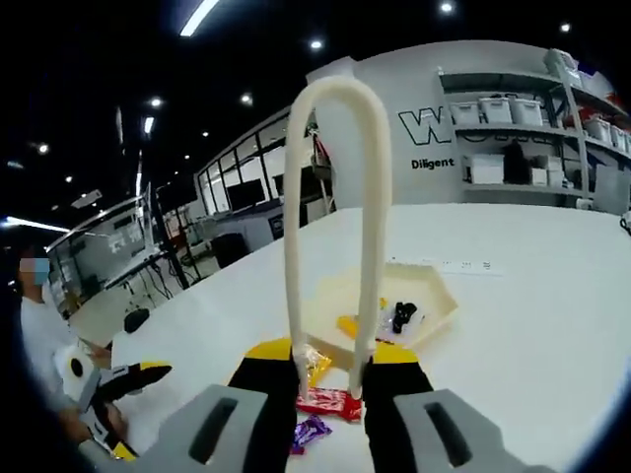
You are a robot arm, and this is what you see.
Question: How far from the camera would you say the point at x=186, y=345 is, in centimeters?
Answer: 27.6 centimeters

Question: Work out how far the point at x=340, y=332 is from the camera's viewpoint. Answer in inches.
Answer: 10.1 inches

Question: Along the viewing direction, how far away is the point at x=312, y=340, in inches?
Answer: 8.9 inches

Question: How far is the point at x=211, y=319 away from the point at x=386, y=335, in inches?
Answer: 12.9 inches

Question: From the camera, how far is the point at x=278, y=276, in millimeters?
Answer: 483 millimeters

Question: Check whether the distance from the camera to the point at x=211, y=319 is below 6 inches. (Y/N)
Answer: N

